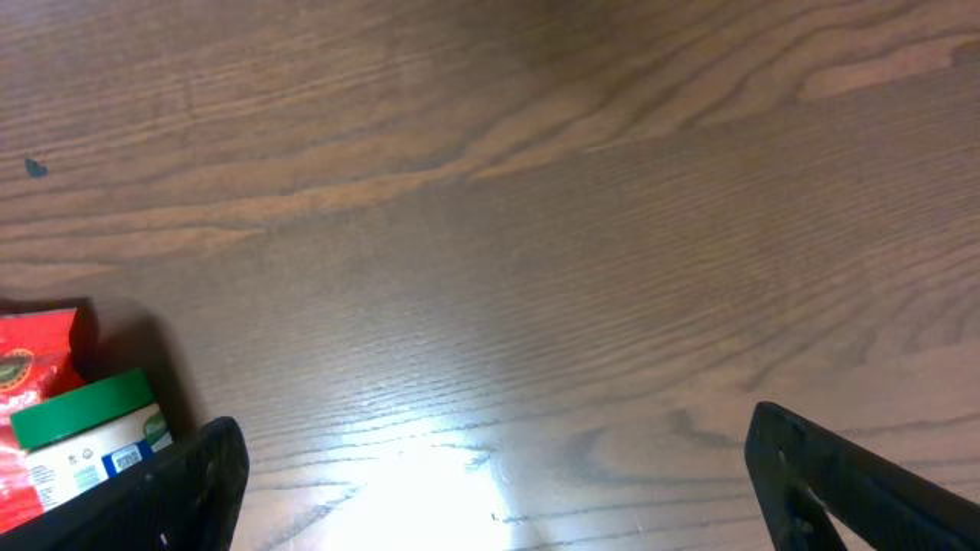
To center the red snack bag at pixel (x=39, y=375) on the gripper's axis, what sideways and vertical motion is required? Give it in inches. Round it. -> left: 11in, then down: 4in
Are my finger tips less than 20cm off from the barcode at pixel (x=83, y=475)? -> no
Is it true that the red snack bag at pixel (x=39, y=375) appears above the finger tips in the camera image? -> yes
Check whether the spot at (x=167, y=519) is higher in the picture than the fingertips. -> no
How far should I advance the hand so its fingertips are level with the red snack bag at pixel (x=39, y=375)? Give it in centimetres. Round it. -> ~18cm
